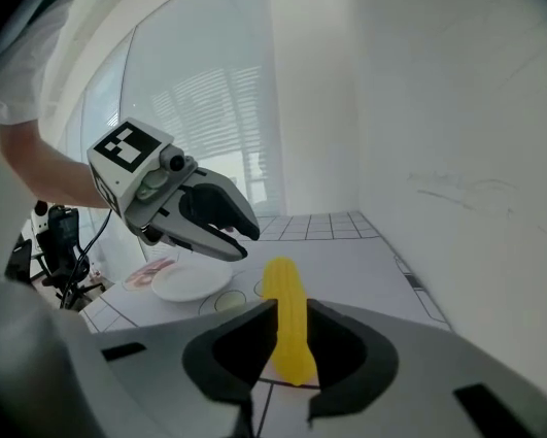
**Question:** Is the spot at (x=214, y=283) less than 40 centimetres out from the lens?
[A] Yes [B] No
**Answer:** A

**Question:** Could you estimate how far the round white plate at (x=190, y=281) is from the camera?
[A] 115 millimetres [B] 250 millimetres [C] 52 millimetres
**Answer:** B

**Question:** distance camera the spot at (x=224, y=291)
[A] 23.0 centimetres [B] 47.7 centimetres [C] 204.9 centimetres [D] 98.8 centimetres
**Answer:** A

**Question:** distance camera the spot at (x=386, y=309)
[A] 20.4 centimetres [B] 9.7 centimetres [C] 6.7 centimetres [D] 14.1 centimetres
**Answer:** D

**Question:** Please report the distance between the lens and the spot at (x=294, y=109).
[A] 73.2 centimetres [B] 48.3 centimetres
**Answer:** B

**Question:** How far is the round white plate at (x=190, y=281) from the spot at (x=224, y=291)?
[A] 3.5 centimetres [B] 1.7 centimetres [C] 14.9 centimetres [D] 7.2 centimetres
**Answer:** D

